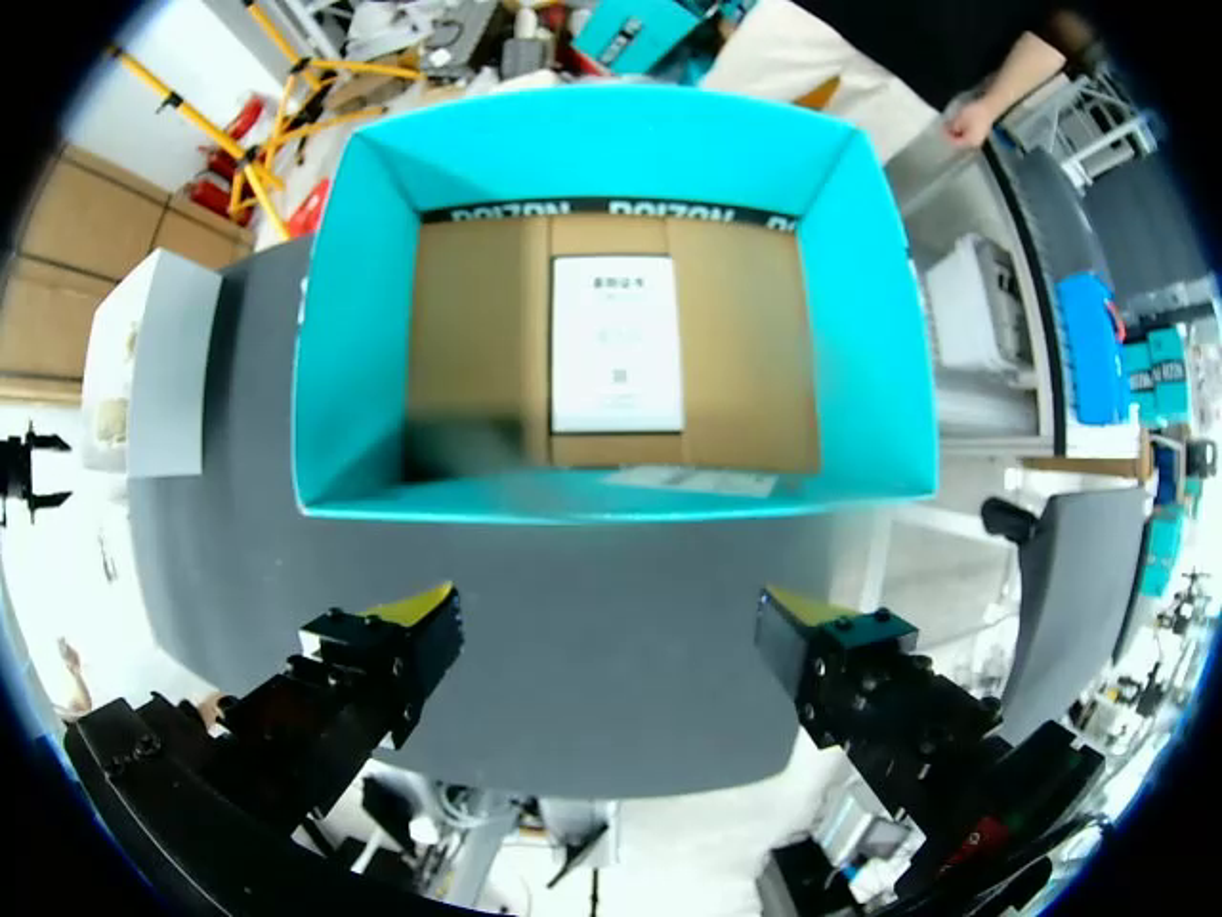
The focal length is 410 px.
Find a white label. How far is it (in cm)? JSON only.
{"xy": [617, 381], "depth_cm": 34.5}
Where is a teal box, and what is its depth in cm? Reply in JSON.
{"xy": [791, 163], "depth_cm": 25.0}
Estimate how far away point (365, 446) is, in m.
0.269
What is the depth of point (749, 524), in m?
0.348
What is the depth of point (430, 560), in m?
0.346
